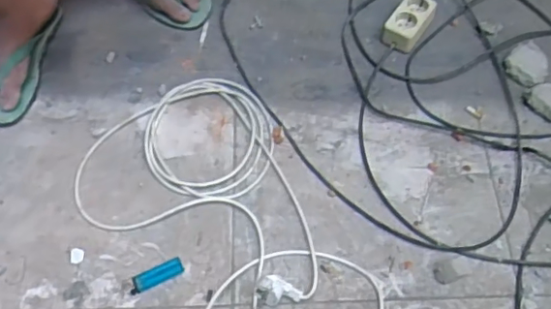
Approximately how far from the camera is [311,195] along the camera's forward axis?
835mm

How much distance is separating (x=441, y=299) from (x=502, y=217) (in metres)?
0.17

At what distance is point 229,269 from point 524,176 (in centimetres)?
47.2

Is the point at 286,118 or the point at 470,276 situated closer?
the point at 470,276

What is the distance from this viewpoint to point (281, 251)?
0.79 m

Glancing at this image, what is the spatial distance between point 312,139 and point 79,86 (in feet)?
1.32

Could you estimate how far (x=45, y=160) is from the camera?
866 mm

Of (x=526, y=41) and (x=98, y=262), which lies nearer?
(x=98, y=262)

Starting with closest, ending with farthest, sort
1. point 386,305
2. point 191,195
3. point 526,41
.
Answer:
point 386,305, point 191,195, point 526,41

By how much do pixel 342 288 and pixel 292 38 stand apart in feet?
1.49

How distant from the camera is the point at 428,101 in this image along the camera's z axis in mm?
926

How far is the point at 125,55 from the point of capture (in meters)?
0.97

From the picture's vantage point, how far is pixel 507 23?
38.66 inches

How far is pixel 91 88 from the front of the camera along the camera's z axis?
93.8 cm

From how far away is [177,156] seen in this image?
87.0cm

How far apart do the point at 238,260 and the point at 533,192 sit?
45.9cm

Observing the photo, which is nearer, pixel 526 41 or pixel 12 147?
pixel 12 147

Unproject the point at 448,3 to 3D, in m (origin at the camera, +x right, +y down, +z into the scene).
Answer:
(0.326, -0.284, 1.026)

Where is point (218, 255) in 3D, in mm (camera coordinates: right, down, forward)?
(-81, 143, 788)

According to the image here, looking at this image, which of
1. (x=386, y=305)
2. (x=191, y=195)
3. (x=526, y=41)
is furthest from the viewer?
(x=526, y=41)

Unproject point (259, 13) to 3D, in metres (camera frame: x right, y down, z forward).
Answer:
(-0.030, -0.259, 1.013)

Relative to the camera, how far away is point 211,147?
34.59 inches

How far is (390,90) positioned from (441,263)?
0.31 m
